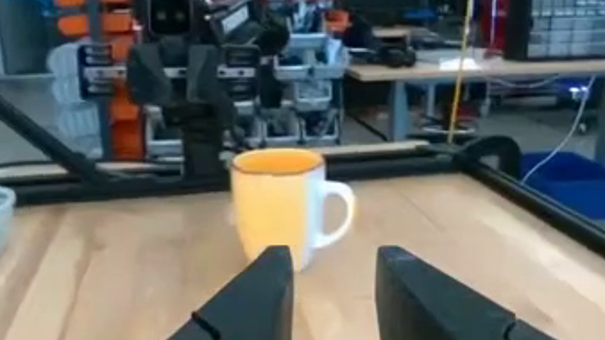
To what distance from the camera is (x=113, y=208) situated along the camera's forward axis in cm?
70.9

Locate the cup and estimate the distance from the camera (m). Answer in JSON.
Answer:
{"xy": [281, 203], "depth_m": 0.501}

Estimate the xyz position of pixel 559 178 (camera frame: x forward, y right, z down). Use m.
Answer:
(2.965, 1.288, 0.040)

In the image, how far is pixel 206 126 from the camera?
0.748m

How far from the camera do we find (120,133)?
267.1 cm

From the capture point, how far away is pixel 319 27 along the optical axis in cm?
242.2

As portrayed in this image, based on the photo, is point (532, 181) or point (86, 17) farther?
point (532, 181)

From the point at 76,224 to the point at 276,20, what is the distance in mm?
476

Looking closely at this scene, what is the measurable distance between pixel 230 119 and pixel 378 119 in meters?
3.479

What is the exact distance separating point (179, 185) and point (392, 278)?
2.250 ft

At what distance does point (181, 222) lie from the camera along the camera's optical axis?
66.1 centimetres

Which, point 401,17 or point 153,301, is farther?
point 401,17

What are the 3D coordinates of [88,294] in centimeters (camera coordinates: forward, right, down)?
(50.1, -19.0, 11.0)

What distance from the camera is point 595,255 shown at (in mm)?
567

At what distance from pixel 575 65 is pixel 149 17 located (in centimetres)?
260.1

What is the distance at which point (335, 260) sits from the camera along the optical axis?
1.854 ft

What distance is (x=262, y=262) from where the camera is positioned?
0.095 m

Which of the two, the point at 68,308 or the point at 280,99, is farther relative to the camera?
the point at 280,99
